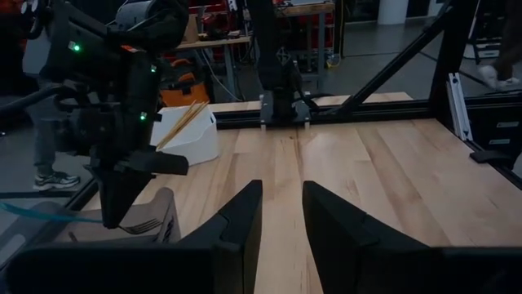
Compared with the fingertips, the white bin at pixel (194, 144) sits off to the side by 14.6 cm to the left.
Moving straight along its axis, the tool tip reaches the level of the white bin at pixel (194, 144) after 39.7 cm.
